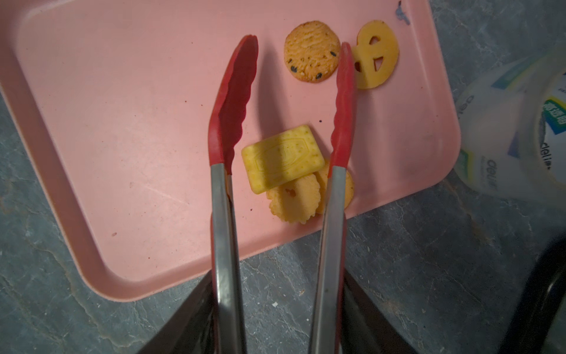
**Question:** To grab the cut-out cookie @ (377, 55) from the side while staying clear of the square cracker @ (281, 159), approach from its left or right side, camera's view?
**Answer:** right

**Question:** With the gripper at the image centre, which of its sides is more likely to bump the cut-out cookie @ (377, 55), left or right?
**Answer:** right

